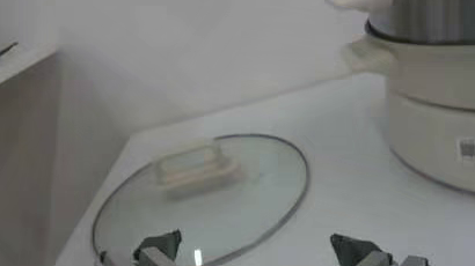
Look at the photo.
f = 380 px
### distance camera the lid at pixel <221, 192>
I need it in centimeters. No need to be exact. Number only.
47

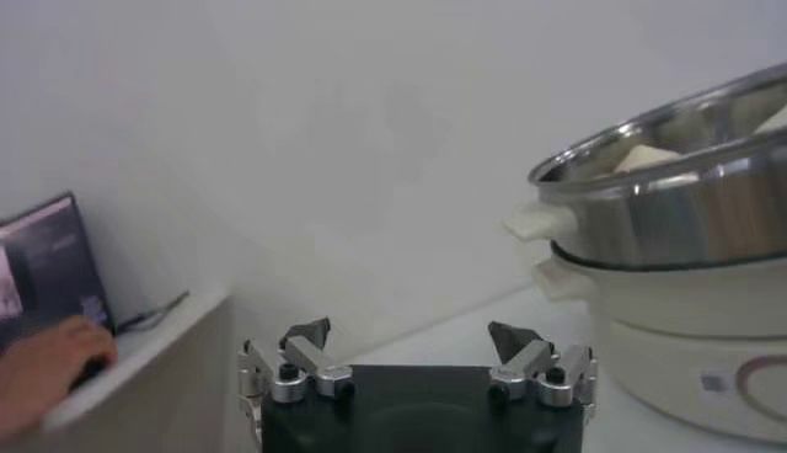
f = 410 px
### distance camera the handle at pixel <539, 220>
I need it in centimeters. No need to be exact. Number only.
34

